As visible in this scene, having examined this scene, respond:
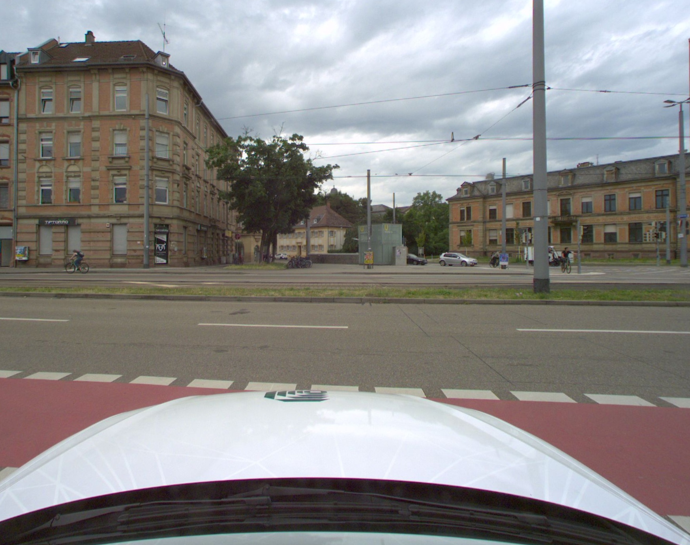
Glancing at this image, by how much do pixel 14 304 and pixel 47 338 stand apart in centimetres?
540

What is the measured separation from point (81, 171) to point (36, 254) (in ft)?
23.8

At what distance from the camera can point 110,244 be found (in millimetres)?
26802

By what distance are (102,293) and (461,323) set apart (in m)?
10.0

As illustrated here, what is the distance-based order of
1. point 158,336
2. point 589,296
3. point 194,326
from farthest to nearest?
1. point 589,296
2. point 194,326
3. point 158,336

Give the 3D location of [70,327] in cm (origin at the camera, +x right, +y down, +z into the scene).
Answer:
(-539, 109, 689)

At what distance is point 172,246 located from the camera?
2853 cm

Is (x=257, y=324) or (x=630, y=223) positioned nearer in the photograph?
(x=257, y=324)

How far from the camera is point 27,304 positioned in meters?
9.47

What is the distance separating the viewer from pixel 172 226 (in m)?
28.4

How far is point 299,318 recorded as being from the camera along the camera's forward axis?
26.5 feet

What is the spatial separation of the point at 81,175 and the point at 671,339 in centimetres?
3294

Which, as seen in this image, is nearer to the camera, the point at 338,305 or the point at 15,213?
the point at 338,305

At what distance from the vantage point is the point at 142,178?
26595 mm

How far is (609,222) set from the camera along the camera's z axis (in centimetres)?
5924

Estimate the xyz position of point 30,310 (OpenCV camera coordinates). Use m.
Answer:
(-7.87, 0.97, 8.62)

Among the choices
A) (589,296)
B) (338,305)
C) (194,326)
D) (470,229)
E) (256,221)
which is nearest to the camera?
(194,326)

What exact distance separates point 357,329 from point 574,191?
64.8m

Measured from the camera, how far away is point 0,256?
26905mm

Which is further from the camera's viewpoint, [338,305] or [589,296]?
[589,296]

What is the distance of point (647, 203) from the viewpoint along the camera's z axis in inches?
2224

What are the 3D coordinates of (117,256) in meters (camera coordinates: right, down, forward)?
(-17.41, -1.17, 26.86)

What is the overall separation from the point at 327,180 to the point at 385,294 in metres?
22.0
